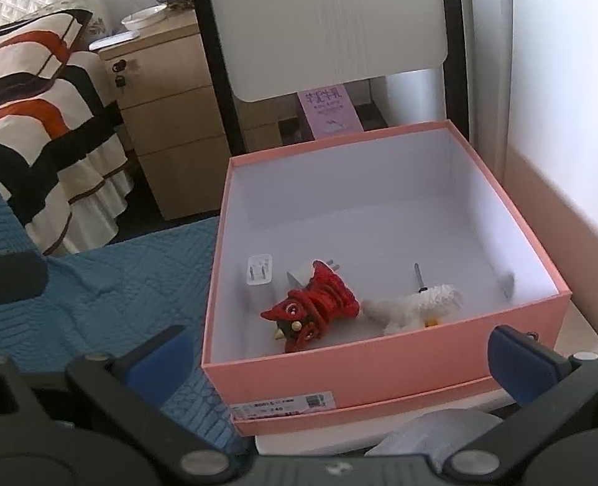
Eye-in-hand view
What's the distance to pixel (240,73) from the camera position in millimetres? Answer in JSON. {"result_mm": 553}
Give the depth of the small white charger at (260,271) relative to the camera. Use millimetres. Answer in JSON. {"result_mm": 511}
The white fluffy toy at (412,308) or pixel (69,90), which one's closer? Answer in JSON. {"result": "white fluffy toy at (412,308)"}
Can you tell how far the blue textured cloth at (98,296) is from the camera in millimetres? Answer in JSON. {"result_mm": 618}
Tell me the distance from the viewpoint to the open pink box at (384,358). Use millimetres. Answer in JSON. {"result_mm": 340}
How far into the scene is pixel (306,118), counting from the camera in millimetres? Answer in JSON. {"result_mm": 1399}
